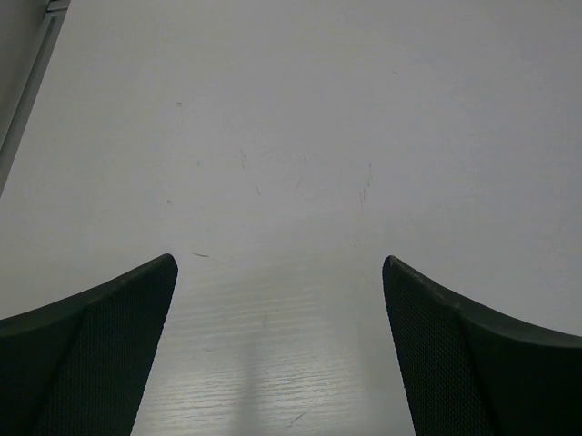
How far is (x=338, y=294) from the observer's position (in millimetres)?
233

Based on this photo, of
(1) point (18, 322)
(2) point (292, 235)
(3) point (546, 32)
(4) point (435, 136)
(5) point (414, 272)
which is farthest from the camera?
(3) point (546, 32)

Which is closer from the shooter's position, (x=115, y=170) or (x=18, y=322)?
(x=18, y=322)

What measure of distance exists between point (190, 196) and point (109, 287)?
0.181 m

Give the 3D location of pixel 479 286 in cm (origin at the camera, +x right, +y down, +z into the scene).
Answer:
(12.2, 4.2, 22.9)

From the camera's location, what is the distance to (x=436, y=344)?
0.092 meters

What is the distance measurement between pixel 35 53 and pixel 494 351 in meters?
0.543

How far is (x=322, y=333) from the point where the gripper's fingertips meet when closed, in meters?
0.093

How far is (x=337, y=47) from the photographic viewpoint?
361 mm

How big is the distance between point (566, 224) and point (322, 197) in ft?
0.563

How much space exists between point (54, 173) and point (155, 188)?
0.096m

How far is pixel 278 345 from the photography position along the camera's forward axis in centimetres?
22.0

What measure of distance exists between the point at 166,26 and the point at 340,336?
387 mm

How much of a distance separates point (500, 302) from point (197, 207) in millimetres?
219

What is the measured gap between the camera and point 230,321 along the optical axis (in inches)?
9.02

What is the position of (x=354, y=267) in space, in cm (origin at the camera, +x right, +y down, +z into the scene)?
(4.3, 3.1, 24.1)

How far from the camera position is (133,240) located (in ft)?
0.865

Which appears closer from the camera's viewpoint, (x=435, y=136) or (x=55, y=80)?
(x=435, y=136)

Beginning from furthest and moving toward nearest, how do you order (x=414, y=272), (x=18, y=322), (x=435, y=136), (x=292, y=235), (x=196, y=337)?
(x=435, y=136), (x=292, y=235), (x=196, y=337), (x=414, y=272), (x=18, y=322)

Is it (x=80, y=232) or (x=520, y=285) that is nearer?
(x=520, y=285)

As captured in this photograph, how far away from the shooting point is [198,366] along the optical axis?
0.217 m

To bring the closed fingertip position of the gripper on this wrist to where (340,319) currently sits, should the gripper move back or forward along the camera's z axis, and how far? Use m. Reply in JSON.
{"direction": "forward", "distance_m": 0.075}

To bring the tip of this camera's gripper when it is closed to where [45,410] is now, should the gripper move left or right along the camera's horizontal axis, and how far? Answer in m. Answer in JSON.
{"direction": "left", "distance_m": 0.044}

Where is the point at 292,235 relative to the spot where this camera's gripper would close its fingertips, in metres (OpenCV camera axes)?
(0.007, -0.006, 0.107)

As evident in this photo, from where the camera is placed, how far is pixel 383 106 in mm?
314

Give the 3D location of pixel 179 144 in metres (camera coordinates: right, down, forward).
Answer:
(-0.096, -0.066, 0.309)

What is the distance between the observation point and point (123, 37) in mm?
400
